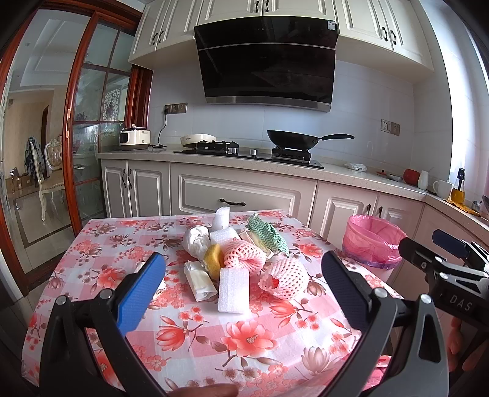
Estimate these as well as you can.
<question>As the image shows it, is the white wrapper @ [198, 277] left or right of the pink bag @ [370, 242]?</question>
<answer>left</answer>
<question>Horizontally in the photo, is the path from the white foam block @ [233, 289] to the pink bag @ [370, 242] to the right or to the left?</question>
<answer>right</answer>
<question>Pretend the robot grabs the pink bag @ [370, 242] and brings it to the black wok @ [290, 140]. Does the gripper carry it left or right in the frame?</question>
<answer>left</answer>
